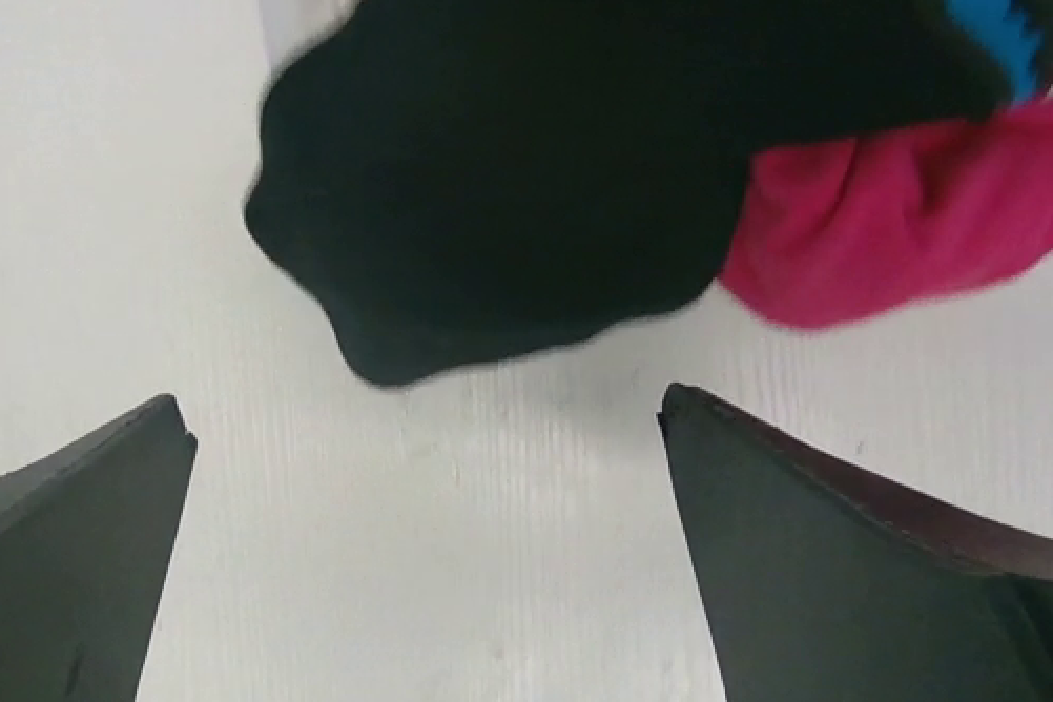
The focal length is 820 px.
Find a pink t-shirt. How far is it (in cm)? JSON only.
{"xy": [858, 228], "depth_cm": 19.2}
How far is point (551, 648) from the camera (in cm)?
34.3
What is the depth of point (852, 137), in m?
0.19
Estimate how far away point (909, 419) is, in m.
0.31
